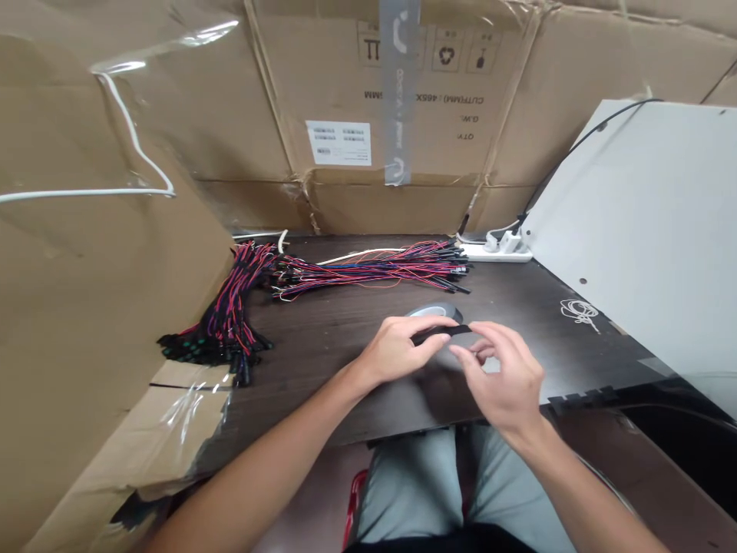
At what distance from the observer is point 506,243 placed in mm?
482

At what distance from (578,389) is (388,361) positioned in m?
0.27

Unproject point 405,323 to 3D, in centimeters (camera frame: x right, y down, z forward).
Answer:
(4.1, 6.7, 25.7)

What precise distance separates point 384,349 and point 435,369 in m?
0.12

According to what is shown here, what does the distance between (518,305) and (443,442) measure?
13.01 inches

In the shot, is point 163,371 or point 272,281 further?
point 272,281

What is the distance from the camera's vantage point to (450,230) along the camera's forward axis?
600 millimetres

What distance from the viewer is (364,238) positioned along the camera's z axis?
62.8 centimetres

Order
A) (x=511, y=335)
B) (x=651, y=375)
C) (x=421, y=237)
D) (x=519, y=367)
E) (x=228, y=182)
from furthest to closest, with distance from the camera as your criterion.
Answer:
(x=421, y=237) → (x=228, y=182) → (x=651, y=375) → (x=511, y=335) → (x=519, y=367)

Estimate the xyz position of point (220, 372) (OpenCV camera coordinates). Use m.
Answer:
(-0.190, 0.169, 0.349)

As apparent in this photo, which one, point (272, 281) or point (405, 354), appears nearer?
point (405, 354)

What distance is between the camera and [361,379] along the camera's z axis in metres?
0.25

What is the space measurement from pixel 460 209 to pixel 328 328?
1.451ft

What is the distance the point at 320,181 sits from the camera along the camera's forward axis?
1.579 ft

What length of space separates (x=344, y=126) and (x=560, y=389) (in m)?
0.61

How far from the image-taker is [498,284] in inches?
17.94

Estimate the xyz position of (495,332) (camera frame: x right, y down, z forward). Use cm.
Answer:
(13.3, 7.8, 23.6)

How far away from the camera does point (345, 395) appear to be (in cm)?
24.6

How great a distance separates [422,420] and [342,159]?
0.54 m

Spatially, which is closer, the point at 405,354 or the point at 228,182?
the point at 405,354

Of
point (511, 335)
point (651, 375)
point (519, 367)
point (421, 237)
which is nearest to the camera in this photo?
point (519, 367)

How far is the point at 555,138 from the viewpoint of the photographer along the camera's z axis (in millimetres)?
397

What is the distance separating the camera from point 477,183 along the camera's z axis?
459 millimetres
